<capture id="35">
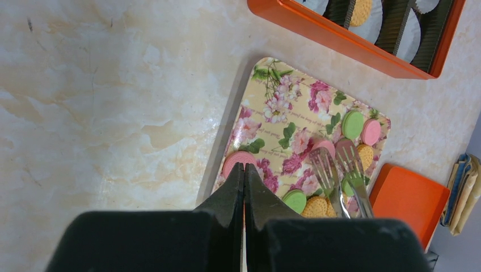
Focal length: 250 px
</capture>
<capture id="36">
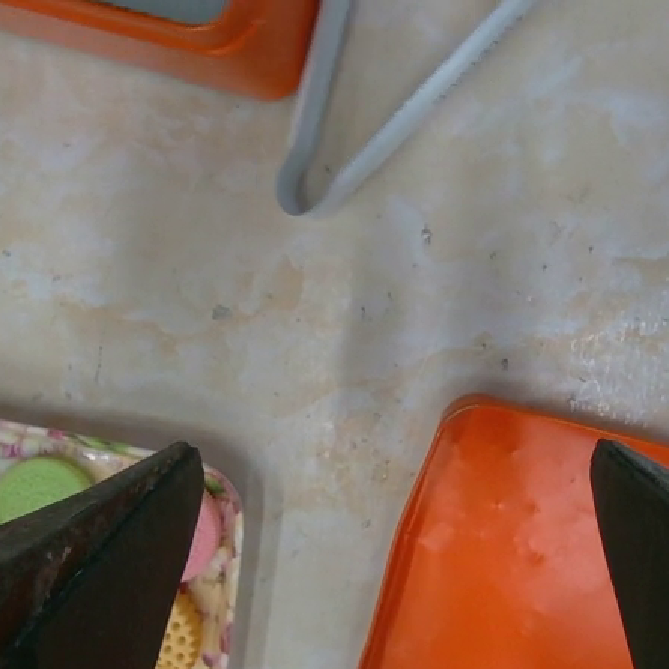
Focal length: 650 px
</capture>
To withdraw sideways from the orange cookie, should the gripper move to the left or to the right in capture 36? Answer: right
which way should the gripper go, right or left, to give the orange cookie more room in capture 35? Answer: left
